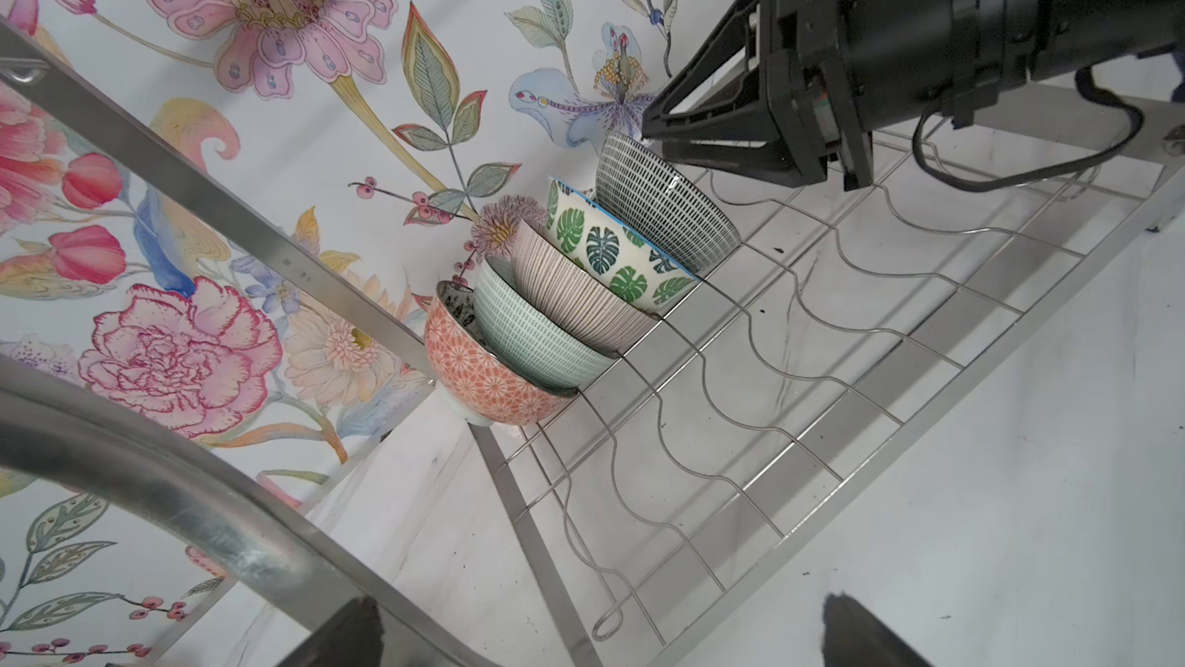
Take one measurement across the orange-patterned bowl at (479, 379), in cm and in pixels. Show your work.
Real size ≈ 9.2 cm
Edge pixels: (429, 312), (540, 419)
Size in the image = √((540 - 429)² + (419 - 312)²) = 154 px
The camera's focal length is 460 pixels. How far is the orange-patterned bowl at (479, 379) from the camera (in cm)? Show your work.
Distance = focal length × real size / size in the image = 460 × 9.2 / 154 = 27.5 cm
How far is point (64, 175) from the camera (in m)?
0.316
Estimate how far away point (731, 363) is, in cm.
33.0
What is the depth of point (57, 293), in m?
0.343
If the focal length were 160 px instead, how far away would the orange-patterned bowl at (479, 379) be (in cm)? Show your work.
Distance = focal length × real size / size in the image = 160 × 9.2 / 154 = 9.6 cm
